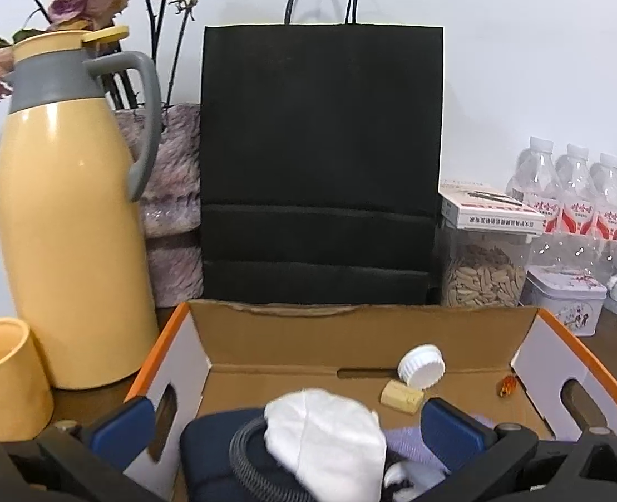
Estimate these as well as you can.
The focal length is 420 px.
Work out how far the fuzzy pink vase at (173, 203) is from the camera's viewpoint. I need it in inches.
About 17.2 inches.
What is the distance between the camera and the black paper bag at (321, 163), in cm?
Close to 42.2 centimetres.
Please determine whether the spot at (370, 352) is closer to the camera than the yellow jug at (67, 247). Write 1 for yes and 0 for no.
0
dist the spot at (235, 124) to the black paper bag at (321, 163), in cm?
I'd say 9.9 centimetres.
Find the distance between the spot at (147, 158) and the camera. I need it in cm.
That's 30.3 centimetres.
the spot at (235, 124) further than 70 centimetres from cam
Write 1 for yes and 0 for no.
0
